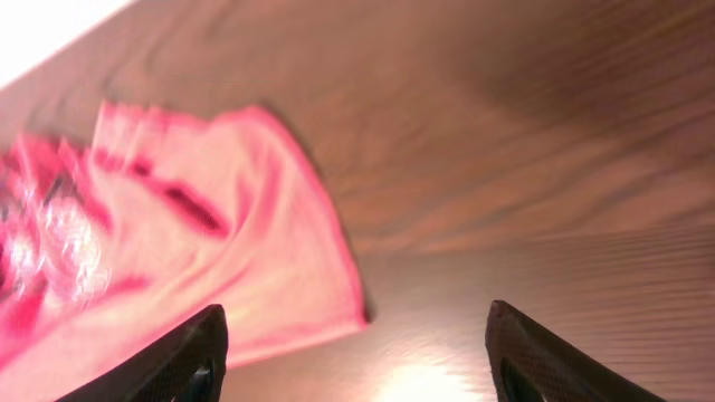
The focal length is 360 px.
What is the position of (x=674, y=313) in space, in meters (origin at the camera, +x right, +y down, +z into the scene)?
(0.164, 0.058, 0.184)

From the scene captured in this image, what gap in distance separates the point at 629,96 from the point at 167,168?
15.50 inches

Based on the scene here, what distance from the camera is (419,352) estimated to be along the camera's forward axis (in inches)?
9.56

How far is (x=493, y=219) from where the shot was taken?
0.227 m

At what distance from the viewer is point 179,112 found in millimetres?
377

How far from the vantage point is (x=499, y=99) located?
0.756ft

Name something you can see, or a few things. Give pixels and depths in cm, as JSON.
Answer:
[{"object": "blurred shirt", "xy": [191, 246], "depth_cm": 35.3}]

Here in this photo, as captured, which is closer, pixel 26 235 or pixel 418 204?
pixel 418 204

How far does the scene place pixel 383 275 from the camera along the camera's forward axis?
10.19 inches

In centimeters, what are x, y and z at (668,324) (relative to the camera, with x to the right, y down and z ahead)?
(16.2, 6.4, 18.5)

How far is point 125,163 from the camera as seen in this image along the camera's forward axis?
415 millimetres

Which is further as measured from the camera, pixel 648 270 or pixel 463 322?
pixel 463 322

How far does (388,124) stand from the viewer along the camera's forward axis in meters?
0.265

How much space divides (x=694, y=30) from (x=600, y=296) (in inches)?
5.83

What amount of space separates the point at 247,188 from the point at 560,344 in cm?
29.2

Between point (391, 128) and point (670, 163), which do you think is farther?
point (391, 128)

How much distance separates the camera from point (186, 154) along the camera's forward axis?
36.7 centimetres

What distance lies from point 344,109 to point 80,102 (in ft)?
1.320
